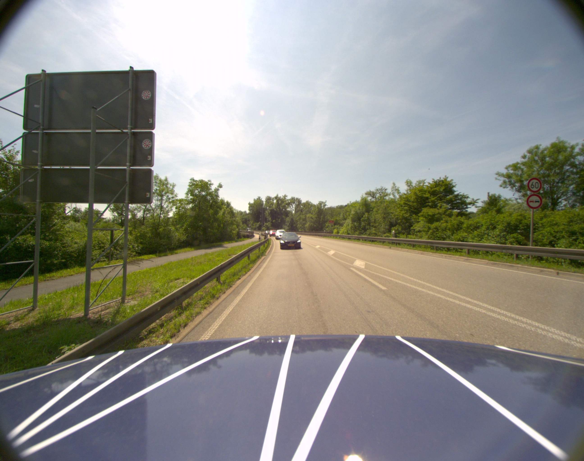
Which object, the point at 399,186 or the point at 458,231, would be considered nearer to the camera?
the point at 458,231

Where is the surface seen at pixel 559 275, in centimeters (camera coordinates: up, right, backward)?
(-125, 783, -604)

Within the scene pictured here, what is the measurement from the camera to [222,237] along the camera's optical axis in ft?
83.9

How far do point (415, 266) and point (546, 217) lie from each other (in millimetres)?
7570

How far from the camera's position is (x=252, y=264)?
30.5 feet

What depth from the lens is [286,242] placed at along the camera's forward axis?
17.2m

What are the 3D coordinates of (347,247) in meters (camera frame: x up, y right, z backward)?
(-1.30, 4.67, -17.75)

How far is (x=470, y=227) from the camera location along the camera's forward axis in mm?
12540

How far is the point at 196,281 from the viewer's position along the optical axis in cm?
632

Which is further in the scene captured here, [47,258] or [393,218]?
[393,218]

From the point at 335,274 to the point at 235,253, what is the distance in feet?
26.7

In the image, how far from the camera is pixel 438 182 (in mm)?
19438

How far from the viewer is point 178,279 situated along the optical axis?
21.1ft

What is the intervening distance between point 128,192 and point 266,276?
15.8 ft

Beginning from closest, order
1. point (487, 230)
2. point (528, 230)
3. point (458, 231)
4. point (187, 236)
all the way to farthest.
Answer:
1. point (528, 230)
2. point (487, 230)
3. point (458, 231)
4. point (187, 236)

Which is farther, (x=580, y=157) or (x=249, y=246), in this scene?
(x=580, y=157)

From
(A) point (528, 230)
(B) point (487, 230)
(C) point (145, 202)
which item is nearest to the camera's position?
(C) point (145, 202)

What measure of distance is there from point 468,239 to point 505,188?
30.7m

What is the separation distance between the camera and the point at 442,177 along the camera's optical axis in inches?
747

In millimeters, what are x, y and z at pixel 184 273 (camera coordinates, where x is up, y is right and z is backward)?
(-1533, -4100, -7742)

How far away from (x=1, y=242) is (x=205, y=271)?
810 centimetres

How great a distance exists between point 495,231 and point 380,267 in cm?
794

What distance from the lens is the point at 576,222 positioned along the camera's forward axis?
8410 millimetres
